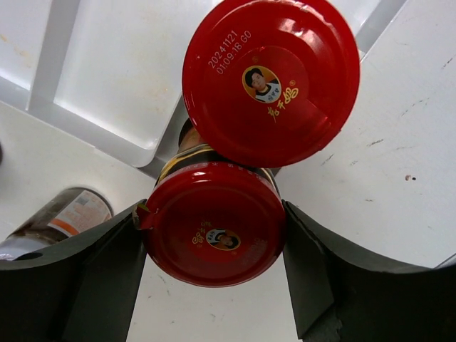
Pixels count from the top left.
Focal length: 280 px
The distance from the fingertips to the white tray at [92, 68] is 0.168 m.
